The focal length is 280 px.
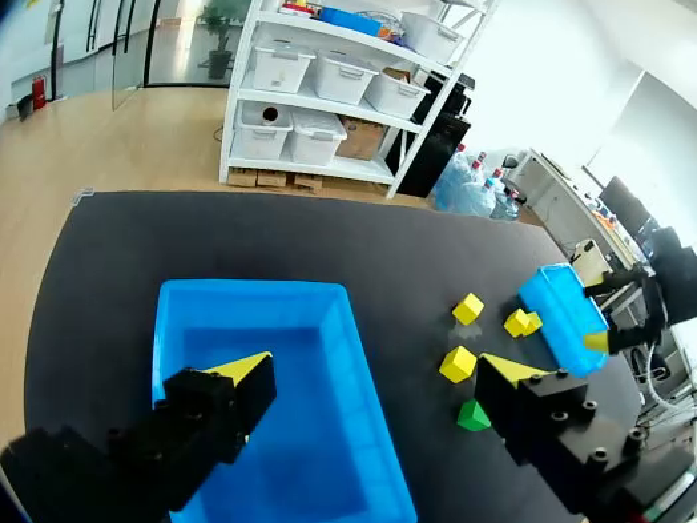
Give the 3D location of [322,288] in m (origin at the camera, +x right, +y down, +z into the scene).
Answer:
(-0.024, 0.024, 0.256)

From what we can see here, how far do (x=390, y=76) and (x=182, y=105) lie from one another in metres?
1.911

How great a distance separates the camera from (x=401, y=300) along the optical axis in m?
0.372

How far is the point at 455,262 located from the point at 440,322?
14.4 centimetres

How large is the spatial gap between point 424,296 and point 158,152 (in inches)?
75.47

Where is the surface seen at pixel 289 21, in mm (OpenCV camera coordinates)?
(-296, -1052, 883)

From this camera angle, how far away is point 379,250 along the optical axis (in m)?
0.422

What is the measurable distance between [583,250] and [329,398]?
1885 millimetres

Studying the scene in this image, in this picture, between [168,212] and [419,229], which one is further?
[419,229]

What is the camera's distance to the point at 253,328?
0.893 ft

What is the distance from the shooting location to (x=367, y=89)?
141.8 centimetres

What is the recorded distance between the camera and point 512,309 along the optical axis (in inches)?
17.36

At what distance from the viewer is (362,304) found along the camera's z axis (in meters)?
0.348

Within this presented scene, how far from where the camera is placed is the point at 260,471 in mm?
186

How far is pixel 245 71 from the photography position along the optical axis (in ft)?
3.505

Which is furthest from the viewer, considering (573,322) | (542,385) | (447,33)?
(447,33)

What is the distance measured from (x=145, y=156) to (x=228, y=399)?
1.998 m

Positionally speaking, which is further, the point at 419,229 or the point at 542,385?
the point at 419,229

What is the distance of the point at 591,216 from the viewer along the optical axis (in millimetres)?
1644

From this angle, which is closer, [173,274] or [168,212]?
[173,274]

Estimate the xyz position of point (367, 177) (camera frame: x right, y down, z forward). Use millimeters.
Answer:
(117, -530, 1715)

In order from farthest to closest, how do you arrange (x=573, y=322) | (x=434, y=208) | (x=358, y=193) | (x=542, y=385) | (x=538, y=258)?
(x=434, y=208) → (x=358, y=193) → (x=538, y=258) → (x=573, y=322) → (x=542, y=385)

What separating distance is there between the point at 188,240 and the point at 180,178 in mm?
1403
